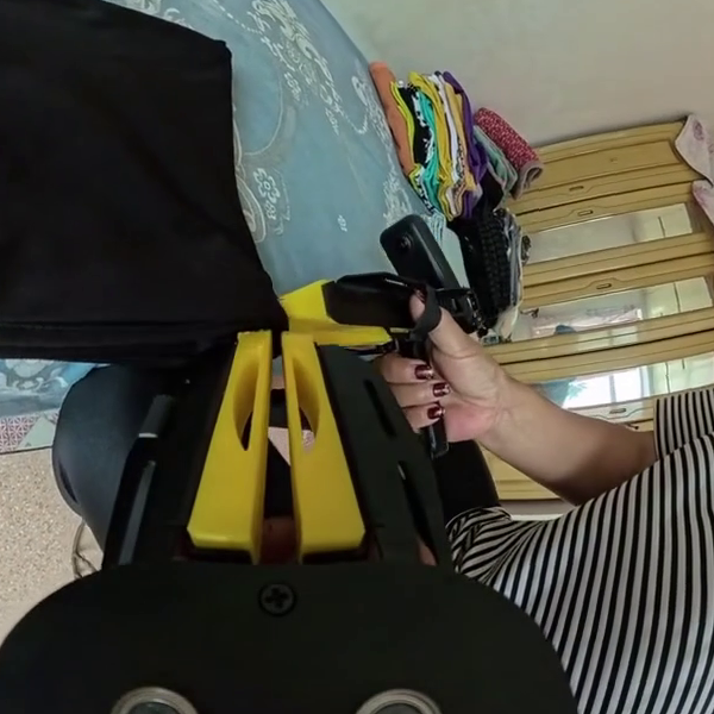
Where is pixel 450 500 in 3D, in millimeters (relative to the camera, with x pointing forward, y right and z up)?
(550, 170, -244)

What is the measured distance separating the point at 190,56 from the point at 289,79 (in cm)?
31.9

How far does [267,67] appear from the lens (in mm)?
433

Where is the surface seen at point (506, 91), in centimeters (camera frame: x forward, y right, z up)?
(138.6, 88.6, 136.9)

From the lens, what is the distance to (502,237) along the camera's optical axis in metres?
1.457

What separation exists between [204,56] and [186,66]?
0.133 ft

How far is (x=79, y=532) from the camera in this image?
0.612 meters

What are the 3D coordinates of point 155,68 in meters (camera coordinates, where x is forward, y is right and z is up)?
(0.211, -0.179, 0.289)

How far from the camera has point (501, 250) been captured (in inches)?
57.52

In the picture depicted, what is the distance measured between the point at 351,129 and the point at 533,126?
175.4 cm

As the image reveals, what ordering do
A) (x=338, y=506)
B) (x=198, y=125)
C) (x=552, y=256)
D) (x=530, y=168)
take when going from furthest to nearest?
(x=552, y=256), (x=530, y=168), (x=198, y=125), (x=338, y=506)

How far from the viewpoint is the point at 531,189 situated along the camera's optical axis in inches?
75.01

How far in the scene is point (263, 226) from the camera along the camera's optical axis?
37.3 cm

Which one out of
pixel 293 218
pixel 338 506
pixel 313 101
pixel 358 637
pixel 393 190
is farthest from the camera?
pixel 393 190

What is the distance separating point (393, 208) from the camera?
34.55 inches

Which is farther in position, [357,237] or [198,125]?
[357,237]

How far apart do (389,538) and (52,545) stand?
1024 mm

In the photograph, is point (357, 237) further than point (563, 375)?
No

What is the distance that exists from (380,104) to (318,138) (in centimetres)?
78.8

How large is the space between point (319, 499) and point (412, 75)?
56.70 inches

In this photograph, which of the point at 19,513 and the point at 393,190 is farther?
the point at 393,190

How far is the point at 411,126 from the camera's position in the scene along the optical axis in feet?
3.452

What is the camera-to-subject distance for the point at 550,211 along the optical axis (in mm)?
1860
